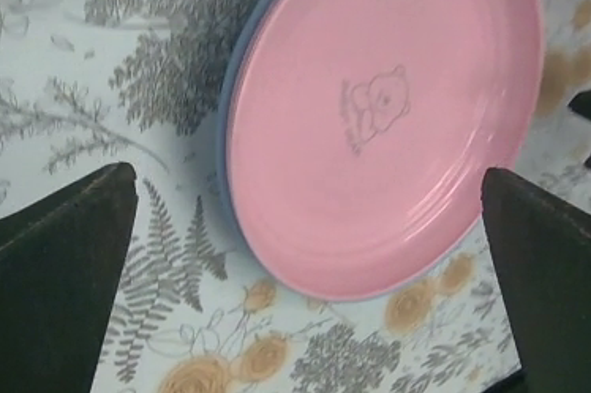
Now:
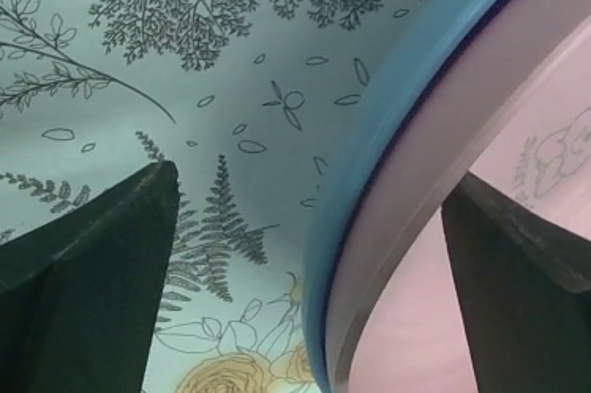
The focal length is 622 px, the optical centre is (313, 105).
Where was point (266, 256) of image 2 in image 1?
[227, 274]
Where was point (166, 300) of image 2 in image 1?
[155, 310]
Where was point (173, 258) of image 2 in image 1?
[161, 276]
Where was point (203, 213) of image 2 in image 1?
[184, 240]
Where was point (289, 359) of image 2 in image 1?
[242, 360]
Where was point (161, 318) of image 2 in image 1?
[146, 325]
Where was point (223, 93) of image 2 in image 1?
[201, 151]
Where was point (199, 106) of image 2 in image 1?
[185, 161]
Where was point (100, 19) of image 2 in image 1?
[125, 101]
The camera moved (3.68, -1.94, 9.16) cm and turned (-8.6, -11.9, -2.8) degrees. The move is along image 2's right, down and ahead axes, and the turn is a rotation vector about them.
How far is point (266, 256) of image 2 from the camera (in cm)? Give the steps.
In image 1: (227, 274)
Lens distortion: small
With the camera's turn undone = (227, 274) rotated by (8.6, 11.9, 2.8) degrees = (352, 175)
Disparity in x = 352 - 266 = 86 px
Pixels from centre = 352 - 313 = 39 px
Depth = (focal length * move right - pixels from centre * move ahead) / disparity = (622 * 3.68 - 39 * 9.16) / 86 = (2288.96 - 357.24) / 86 = 1931.72 / 86 = 22.5 cm
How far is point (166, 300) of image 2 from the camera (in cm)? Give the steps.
In image 1: (155, 310)
Lens distortion: small
With the camera's turn undone = (155, 310) rotated by (8.6, 11.9, 2.8) degrees = (284, 202)
Disparity in x = 284 - 166 = 118 px
Pixels from centre = 284 - 313 = -29 px
Depth = (focal length * move right - pixels from centre * move ahead) / disparity = (622 * 3.68 - (-29) * 9.16) / 118 = (2288.96 - (-265.64)) / 118 = 2554.6 / 118 = 21.6 cm
